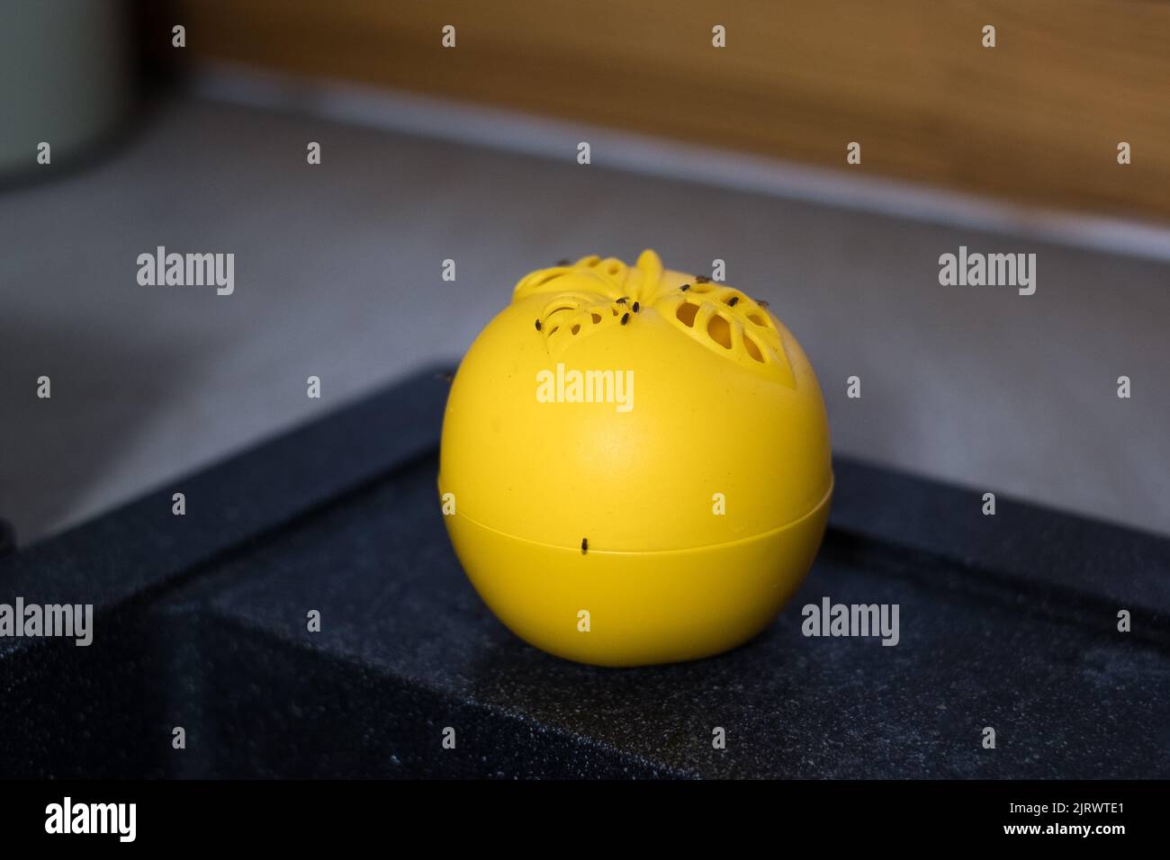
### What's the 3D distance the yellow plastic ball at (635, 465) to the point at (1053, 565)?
115 mm

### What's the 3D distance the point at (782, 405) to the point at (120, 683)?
145 mm

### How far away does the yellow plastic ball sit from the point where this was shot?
413 mm

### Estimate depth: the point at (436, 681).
442 mm

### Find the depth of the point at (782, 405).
421 mm

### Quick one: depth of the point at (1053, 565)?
483 mm

